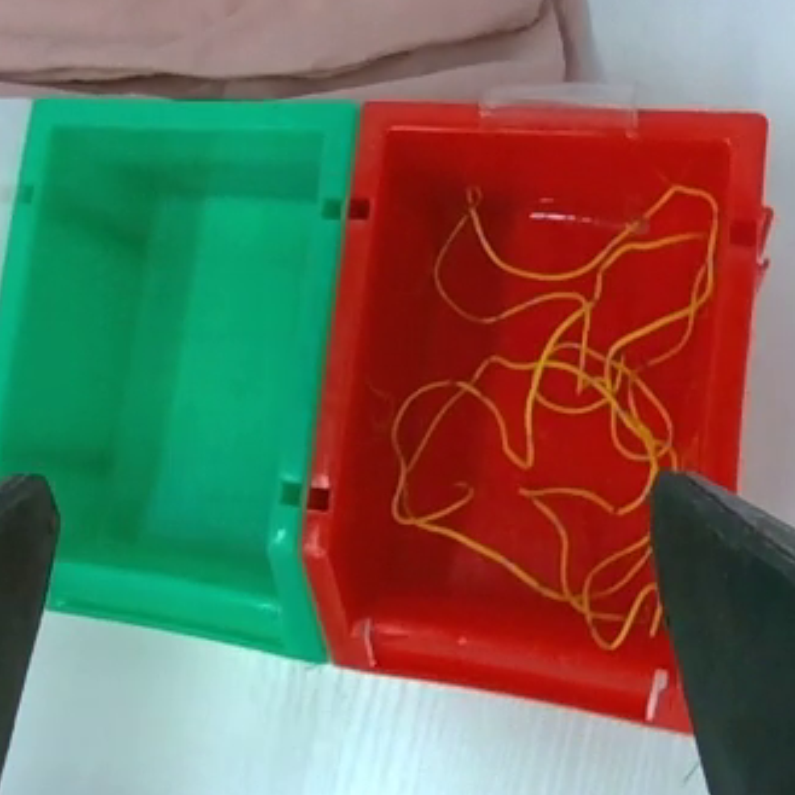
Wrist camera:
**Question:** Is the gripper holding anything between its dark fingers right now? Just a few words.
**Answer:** No, nothing between them

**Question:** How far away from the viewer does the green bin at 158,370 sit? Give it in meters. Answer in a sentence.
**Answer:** The estimated depth of the green bin at 158,370 from the camera is 0.418 meters.

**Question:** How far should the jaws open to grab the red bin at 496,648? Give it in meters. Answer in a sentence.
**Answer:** To grasp the red bin at 496,648, the gripper must open about 0.117 meters.

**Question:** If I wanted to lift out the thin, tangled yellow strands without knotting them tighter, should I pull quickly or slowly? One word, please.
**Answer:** Slowly

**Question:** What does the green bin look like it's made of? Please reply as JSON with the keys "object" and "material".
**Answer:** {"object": "green bin", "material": "plastic"}

